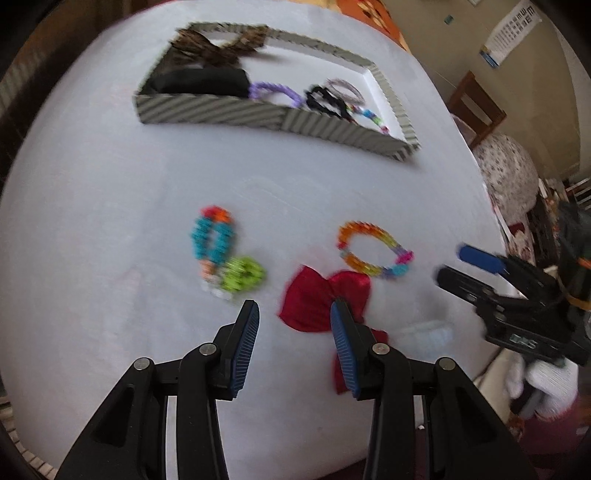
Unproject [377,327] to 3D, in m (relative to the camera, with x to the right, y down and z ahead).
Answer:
(0.075, 0.073, 0.190)

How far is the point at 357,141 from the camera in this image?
0.760ft

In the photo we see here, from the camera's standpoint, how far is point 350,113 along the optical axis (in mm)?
253

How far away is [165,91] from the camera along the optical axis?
0.143 metres

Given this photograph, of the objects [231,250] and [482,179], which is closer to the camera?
[231,250]

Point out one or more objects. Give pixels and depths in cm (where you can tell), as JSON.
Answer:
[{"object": "rainbow bead bracelet", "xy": [373, 249]}, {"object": "striped tray", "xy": [228, 110], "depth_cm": 17.5}, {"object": "white fluffy scrunchie", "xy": [429, 334], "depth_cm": 16.9}, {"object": "red bow", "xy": [324, 298], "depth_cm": 16.8}]

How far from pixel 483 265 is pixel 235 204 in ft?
0.807

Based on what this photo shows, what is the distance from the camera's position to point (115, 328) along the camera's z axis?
11.8cm

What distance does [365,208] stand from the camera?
0.222 meters

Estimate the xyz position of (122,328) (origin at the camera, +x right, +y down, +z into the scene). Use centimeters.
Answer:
(-12.4, 5.8, 12.1)

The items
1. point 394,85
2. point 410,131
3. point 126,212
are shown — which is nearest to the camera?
point 126,212

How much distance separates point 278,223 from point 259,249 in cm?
2.8

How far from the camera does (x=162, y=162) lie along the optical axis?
0.532ft

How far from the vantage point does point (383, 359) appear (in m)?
0.068

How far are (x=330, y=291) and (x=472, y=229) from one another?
31.9 cm

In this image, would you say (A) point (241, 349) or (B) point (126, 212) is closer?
(A) point (241, 349)

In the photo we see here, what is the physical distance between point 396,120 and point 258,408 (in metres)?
0.378

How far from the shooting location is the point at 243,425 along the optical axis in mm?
130
